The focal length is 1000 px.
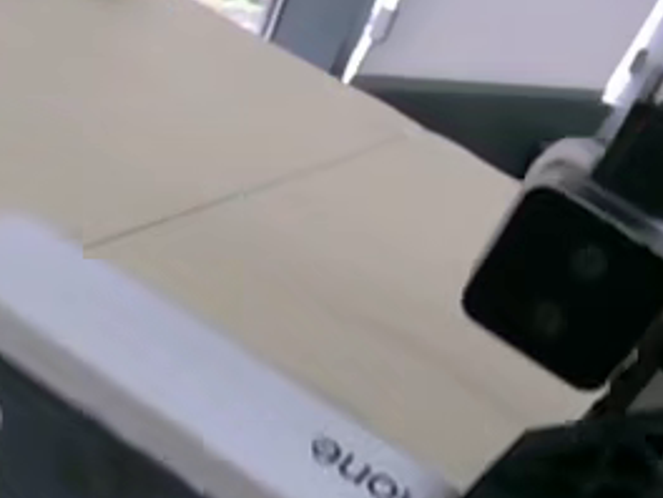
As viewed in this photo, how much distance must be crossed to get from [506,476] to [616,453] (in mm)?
21

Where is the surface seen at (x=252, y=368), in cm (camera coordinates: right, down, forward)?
(-1.3, 2.1, 16.7)

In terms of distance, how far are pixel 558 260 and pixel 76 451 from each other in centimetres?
11.5

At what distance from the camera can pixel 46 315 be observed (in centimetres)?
15.9

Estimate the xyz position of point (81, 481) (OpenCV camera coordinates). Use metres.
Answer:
(-0.041, 0.039, 0.159)

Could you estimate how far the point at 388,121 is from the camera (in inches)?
27.72

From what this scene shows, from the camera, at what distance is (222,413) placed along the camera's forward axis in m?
0.15

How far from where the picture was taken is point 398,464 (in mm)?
160

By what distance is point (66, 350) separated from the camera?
15.5 centimetres

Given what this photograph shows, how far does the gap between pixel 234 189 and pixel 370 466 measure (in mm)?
333

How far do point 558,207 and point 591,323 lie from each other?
0.088 ft

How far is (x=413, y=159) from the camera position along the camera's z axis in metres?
0.65

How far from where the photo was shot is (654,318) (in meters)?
0.22

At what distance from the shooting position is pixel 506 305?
22.9 cm

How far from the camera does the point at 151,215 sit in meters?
0.42

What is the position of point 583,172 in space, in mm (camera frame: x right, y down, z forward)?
(54, -16, 223)
